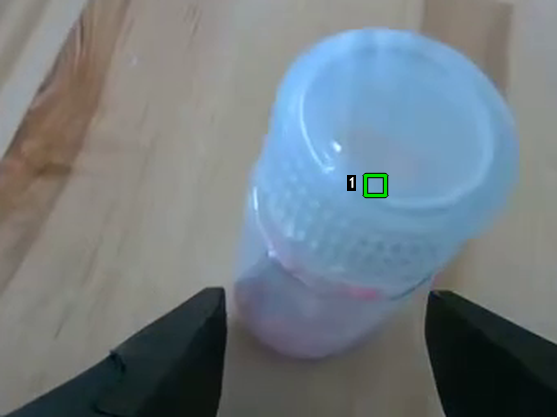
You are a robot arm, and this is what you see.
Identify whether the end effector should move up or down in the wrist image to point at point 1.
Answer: up
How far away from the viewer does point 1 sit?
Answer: 63 mm
